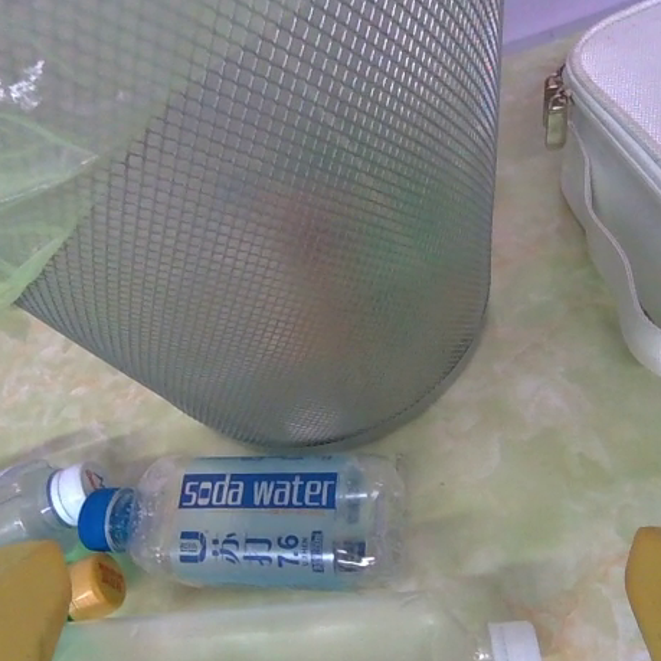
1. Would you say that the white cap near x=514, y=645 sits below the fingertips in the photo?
Yes.
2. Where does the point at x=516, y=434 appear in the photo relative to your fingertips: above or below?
In the photo, the point at x=516, y=434 is above the fingertips.
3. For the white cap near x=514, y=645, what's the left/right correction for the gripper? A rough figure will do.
That's 7 cm right.
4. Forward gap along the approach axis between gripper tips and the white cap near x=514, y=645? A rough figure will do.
Still 7 cm.
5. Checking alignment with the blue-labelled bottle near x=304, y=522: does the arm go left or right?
Left, judging by the image.
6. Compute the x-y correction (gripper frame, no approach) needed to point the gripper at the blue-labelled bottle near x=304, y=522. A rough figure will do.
Go 1 cm left and 9 cm down.
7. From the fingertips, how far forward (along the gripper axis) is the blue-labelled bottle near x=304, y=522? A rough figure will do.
11 cm.
